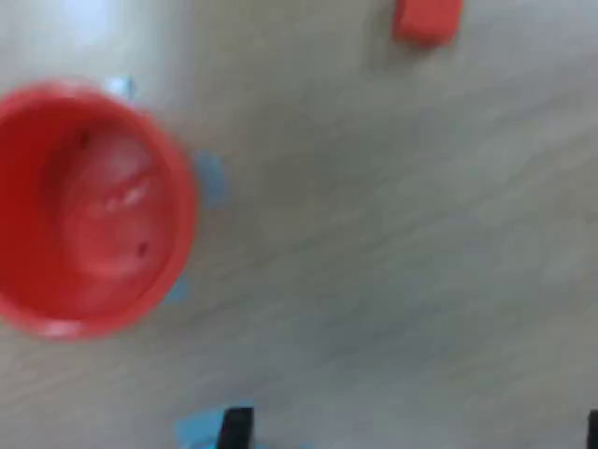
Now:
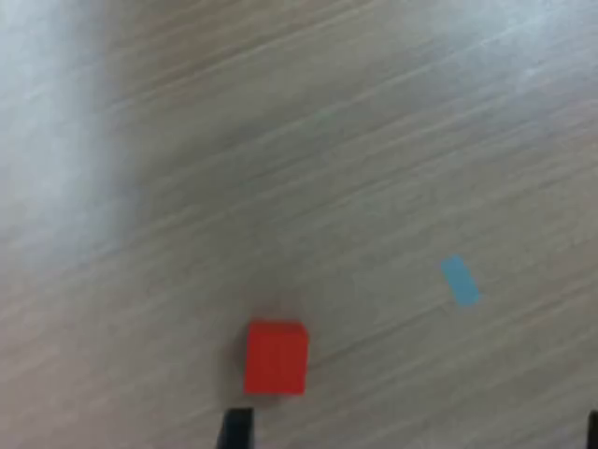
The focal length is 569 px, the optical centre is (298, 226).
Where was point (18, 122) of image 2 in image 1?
out of view
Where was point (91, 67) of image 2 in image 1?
out of view
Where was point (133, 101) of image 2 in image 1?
out of view
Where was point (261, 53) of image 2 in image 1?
out of view
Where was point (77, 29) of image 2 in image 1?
out of view
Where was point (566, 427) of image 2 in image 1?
out of view
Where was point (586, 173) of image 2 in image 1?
out of view
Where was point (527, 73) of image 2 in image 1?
out of view
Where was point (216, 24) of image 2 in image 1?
out of view
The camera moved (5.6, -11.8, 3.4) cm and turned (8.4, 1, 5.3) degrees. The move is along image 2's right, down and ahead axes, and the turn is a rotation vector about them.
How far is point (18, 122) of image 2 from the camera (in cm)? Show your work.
In image 1: out of view, so can't triangulate
Depth ≈ 25.4 cm
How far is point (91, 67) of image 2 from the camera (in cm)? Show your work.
In image 1: out of view, so can't triangulate
Depth ≈ 25.6 cm
